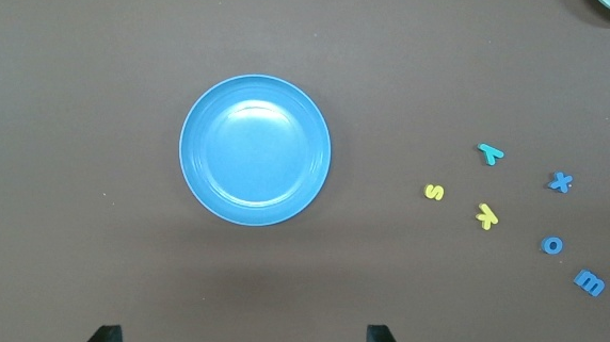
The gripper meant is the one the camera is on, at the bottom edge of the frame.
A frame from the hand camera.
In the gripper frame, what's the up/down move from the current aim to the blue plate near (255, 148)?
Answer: 6.7 cm up
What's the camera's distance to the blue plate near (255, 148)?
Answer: 55.5 cm
